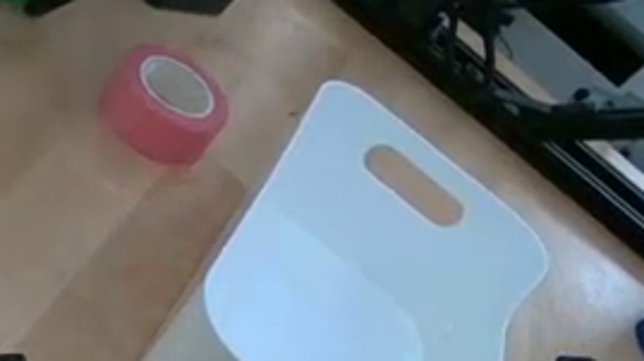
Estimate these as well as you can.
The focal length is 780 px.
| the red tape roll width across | 2.3 in |
